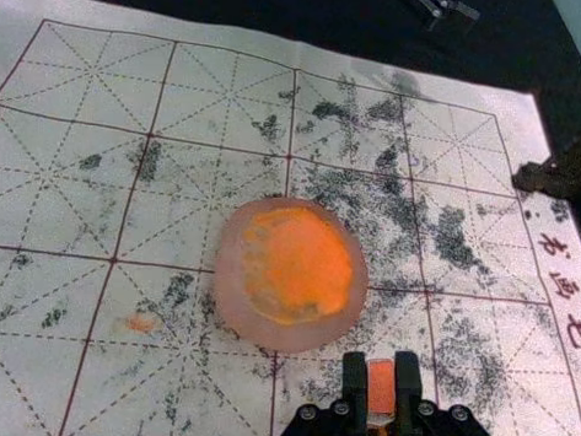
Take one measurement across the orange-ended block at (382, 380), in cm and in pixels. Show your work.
Actual size: about 1.7 cm
Edge pixels: (382, 360), (382, 414)
Apparent size = 414 - 360 = 54 px
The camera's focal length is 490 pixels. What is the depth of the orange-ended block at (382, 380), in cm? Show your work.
Depth = focal length * actual size / apparent size = 490 * 1.7 / 54 = 15.4 cm
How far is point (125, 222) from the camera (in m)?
0.30
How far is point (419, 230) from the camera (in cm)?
36.1
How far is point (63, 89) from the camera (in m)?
0.34
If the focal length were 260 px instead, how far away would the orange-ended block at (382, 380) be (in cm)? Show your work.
Depth = focal length * actual size / apparent size = 260 * 1.7 / 54 = 8.2 cm
